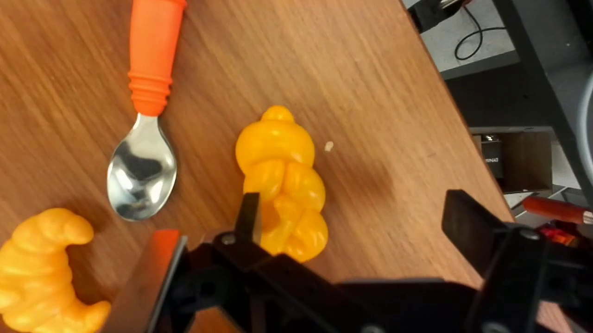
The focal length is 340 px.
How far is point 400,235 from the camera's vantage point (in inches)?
7.82

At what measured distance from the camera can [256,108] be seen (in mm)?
181

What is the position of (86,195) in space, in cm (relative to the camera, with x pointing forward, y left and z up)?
(17.4, 10.8, -1.4)

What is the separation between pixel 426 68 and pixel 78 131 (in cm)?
18.7

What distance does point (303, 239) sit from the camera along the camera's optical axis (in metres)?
0.162

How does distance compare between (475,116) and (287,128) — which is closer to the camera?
(287,128)

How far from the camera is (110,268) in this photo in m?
0.180

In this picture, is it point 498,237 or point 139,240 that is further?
point 139,240

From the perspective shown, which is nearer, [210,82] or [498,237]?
[498,237]

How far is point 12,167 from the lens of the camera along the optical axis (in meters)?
0.169

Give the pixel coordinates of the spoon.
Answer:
(152, 99)

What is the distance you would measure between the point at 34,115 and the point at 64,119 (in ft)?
0.045

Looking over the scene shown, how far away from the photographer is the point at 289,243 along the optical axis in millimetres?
163

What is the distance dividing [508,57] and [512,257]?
15.11 inches

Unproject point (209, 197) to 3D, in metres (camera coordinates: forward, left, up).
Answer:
(0.182, 0.047, -0.016)

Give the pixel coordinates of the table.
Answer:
(366, 78)

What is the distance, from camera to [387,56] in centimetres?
18.6

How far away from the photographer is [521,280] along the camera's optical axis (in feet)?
0.286

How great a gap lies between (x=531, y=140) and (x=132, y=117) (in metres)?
0.938
